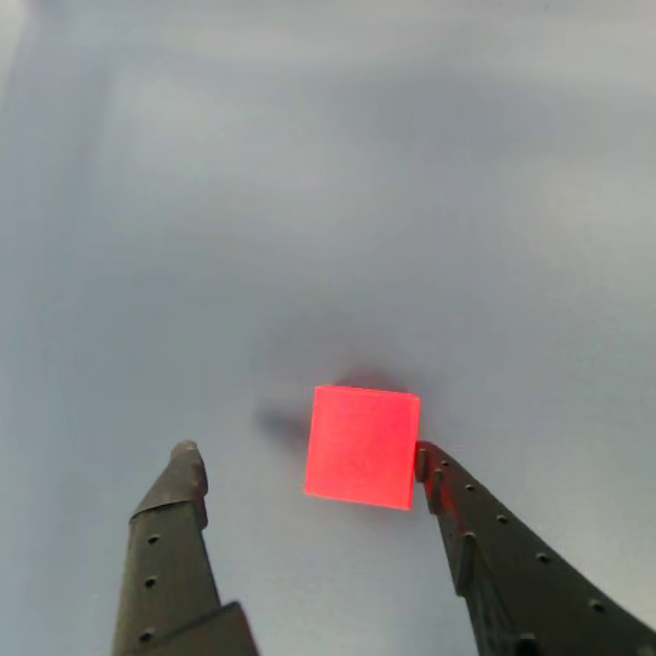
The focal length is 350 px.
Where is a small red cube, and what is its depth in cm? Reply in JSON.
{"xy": [364, 428], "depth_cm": 11.7}
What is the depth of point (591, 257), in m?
0.147
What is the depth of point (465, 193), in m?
0.152
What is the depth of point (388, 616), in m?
0.138
